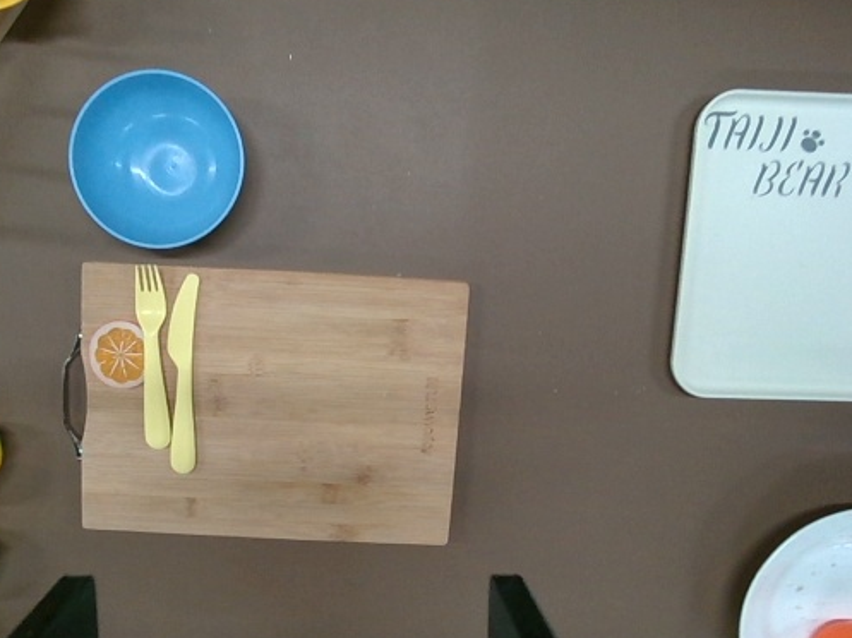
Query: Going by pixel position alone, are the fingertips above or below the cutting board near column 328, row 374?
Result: below
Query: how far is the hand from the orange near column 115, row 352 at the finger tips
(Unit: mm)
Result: 446mm
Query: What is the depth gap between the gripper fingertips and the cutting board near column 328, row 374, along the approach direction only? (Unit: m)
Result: 0.415m
